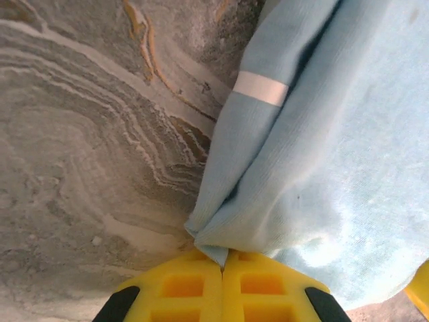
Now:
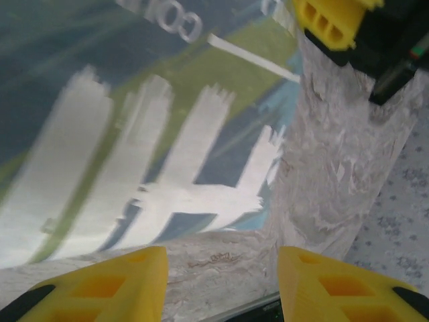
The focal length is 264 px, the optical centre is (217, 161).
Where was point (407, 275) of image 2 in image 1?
out of view
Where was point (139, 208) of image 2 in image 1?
out of view
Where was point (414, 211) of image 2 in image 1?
out of view
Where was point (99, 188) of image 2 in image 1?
out of view
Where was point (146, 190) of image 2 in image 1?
out of view
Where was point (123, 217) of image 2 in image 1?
out of view
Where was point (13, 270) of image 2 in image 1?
out of view
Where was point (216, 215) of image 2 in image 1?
out of view
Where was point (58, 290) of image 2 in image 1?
on the gripper
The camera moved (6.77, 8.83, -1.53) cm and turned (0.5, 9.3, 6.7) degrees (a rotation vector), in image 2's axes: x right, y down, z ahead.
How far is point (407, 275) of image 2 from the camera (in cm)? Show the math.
Match in image 1: out of view, so can't triangulate
Estimated depth ≈ 52.8 cm
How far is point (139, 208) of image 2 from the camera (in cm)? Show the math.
Match in image 1: out of view, so can't triangulate
Estimated depth ≈ 12.2 cm
